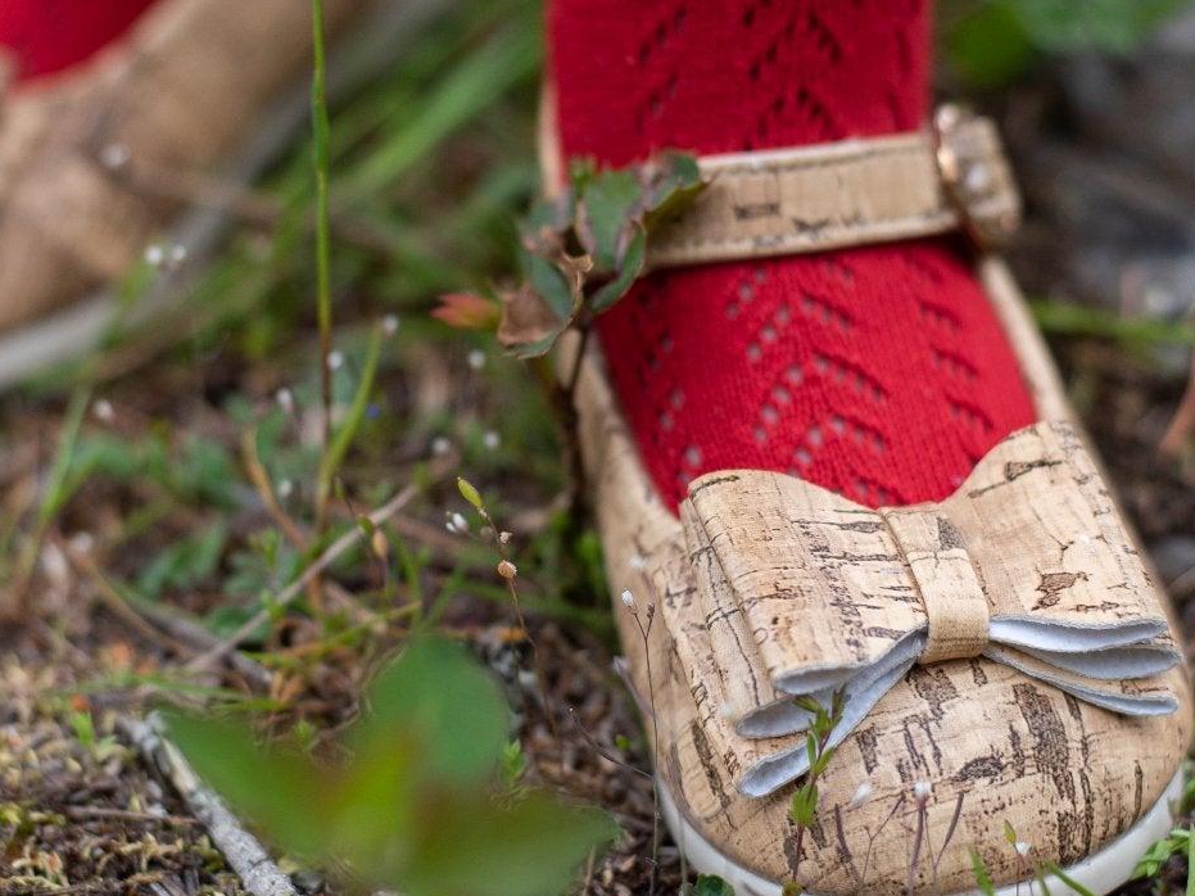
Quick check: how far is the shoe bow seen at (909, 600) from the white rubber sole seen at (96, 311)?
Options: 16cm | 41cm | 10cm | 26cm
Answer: 16cm
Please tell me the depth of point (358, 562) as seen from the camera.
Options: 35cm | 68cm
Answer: 35cm
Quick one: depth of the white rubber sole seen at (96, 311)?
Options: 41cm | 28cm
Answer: 41cm
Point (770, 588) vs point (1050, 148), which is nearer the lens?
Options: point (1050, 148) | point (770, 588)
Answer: point (770, 588)
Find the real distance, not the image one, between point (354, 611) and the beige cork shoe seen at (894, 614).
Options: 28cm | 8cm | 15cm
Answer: 8cm
